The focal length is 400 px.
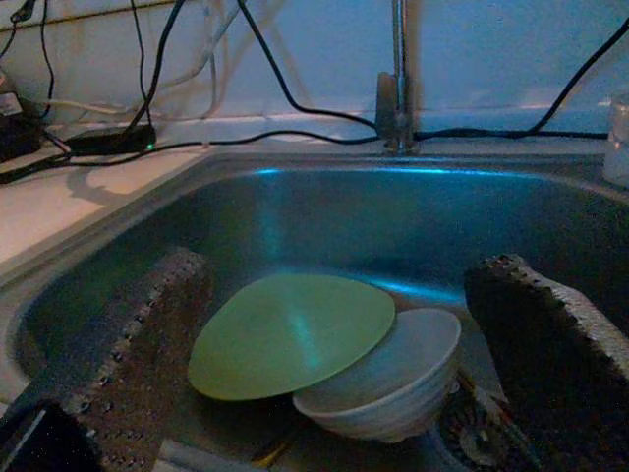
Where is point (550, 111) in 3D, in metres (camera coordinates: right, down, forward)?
(0.260, -0.133, 0.432)

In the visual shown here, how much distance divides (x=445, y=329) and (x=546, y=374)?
28.1 cm

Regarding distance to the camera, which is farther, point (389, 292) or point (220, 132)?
point (220, 132)

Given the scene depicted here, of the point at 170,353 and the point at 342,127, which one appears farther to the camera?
the point at 342,127

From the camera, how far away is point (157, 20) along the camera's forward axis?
540 mm

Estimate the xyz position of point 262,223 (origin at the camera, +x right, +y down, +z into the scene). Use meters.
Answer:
(-0.068, -0.010, 0.511)

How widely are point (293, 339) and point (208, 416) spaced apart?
114mm

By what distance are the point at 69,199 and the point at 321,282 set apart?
12.99 inches

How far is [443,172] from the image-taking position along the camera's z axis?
42.1cm

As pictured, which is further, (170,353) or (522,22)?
(522,22)

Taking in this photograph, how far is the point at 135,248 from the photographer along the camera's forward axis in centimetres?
40.0

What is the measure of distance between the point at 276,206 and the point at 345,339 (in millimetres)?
189

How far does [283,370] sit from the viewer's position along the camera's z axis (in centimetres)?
39.4

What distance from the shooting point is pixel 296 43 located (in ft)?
1.625

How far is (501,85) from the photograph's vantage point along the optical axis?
17.69 inches

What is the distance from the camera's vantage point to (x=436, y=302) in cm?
46.8

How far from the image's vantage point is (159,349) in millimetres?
73
